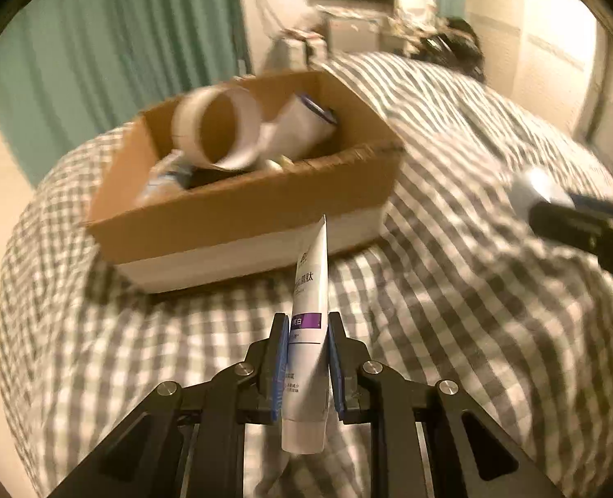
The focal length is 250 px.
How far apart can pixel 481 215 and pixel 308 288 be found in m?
0.15

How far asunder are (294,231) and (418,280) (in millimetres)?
102

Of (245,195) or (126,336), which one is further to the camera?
(126,336)

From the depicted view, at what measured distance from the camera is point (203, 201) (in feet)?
0.41

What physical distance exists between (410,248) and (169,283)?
19.4cm

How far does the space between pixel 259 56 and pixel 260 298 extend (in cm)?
221.0

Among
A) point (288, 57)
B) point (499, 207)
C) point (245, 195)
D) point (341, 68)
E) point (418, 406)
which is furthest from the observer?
point (288, 57)

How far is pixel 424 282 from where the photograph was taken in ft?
0.58

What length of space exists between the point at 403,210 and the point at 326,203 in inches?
3.71

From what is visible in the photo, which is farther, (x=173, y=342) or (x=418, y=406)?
(x=173, y=342)

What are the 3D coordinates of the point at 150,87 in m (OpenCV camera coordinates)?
(-1.284, -1.349, 1.464)

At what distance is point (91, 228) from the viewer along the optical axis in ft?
0.37

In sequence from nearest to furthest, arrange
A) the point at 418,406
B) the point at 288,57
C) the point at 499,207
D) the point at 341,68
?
the point at 418,406 < the point at 499,207 < the point at 341,68 < the point at 288,57

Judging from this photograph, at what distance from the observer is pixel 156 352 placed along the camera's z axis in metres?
0.16

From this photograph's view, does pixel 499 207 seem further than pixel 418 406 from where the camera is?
Yes

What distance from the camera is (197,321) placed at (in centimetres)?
18.6

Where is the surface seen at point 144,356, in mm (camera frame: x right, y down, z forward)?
(-128, 84, 156)

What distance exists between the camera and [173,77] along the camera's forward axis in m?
1.53

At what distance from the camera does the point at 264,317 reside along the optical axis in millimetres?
188

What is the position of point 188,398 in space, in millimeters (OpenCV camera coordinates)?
(-37, 47, 63)

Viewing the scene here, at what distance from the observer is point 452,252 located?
167 millimetres

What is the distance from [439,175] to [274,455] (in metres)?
0.26

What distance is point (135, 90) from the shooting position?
1317mm
